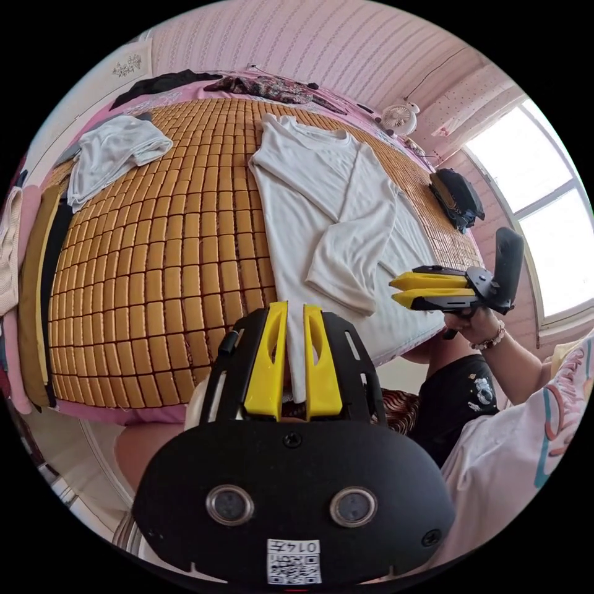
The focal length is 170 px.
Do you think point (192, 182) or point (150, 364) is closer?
point (150, 364)

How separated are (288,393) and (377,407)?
161mm

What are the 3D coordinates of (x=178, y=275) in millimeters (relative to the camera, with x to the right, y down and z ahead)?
(-145, -31, 177)

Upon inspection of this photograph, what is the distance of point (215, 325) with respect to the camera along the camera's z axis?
0.182 meters

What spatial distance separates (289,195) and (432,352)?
54.4cm

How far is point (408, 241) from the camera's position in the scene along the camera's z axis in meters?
0.359

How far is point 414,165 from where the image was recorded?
643 millimetres

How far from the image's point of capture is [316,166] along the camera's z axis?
312mm

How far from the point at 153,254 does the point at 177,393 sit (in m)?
0.169

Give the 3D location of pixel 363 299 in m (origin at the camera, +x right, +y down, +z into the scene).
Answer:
(0.098, -0.003, 0.259)

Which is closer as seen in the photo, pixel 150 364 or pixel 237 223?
pixel 150 364

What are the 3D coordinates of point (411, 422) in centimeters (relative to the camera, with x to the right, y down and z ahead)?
(23.4, 25.3, 26.7)

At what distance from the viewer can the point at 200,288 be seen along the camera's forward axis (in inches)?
7.32

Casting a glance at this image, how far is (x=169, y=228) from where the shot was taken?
182 mm

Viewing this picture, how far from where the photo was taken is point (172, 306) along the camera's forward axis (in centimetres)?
16.8

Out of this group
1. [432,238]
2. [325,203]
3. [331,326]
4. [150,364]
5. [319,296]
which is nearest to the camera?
[331,326]

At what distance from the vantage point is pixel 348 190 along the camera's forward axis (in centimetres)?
32.3

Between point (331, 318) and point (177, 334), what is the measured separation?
16.9cm

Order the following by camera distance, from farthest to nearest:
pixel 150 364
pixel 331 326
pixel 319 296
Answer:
pixel 319 296 > pixel 150 364 > pixel 331 326

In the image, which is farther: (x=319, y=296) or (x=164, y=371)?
(x=319, y=296)

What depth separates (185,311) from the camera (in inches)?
6.82

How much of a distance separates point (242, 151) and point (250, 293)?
0.956 feet

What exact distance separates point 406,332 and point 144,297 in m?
0.403
